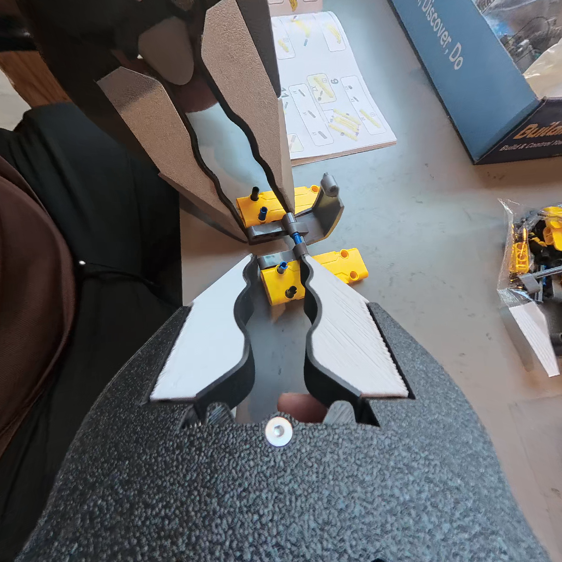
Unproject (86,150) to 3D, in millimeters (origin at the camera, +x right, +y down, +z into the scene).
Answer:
(-234, -157, 283)

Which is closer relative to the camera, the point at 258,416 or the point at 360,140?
the point at 258,416

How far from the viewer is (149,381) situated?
6.6 centimetres

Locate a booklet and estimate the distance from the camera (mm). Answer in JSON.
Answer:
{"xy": [328, 91], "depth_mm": 222}

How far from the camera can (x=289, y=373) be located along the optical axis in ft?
0.476

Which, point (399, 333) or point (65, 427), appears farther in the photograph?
point (65, 427)

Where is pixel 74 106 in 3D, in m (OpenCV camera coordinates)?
(-0.260, -0.219, 0.296)

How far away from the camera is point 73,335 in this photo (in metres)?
0.221

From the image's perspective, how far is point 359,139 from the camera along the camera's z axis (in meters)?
0.209

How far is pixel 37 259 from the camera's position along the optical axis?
8.08 inches

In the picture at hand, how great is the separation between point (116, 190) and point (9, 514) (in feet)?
1.004

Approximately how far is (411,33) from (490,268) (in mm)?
272

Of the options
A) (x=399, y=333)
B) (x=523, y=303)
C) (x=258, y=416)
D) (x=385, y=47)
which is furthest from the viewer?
(x=385, y=47)

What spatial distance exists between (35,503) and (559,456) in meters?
0.365

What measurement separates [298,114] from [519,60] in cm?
22.6

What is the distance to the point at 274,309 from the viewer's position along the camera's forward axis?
156 mm

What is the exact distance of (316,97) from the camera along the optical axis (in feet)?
0.719

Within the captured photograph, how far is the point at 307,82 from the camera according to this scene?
22.2 centimetres
